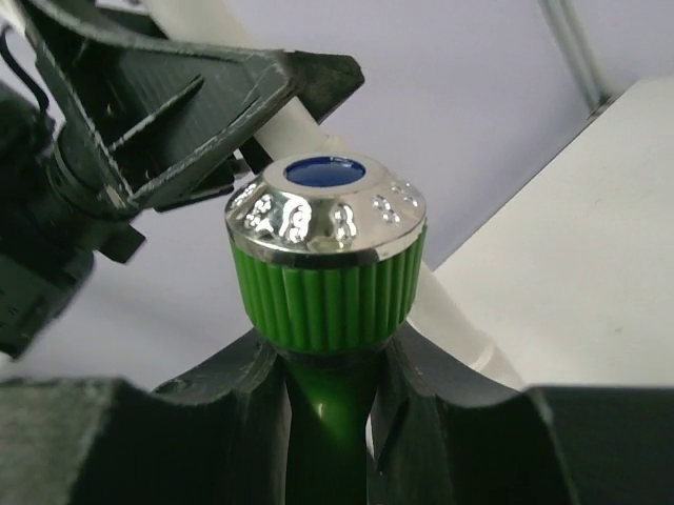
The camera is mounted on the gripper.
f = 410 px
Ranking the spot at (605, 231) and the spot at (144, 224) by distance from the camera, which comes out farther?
The spot at (144, 224)
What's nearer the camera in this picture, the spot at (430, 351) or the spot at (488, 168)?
The spot at (430, 351)
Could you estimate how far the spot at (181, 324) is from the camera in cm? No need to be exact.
63 cm
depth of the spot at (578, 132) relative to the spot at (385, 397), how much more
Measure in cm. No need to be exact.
66 cm
